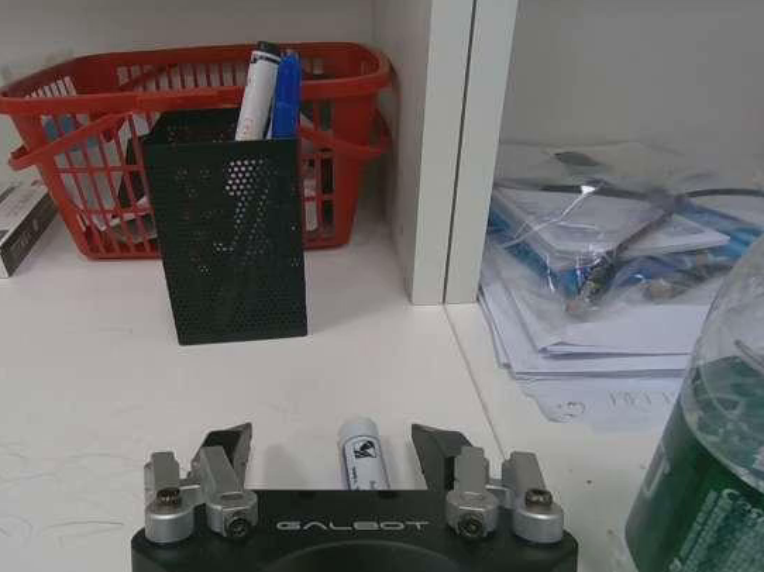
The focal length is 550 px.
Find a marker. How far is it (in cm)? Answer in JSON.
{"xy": [361, 459], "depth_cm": 21.1}
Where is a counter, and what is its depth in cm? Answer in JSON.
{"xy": [45, 382], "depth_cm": 28.5}
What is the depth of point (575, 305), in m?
0.283
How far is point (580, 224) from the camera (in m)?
0.304
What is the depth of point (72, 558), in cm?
19.9
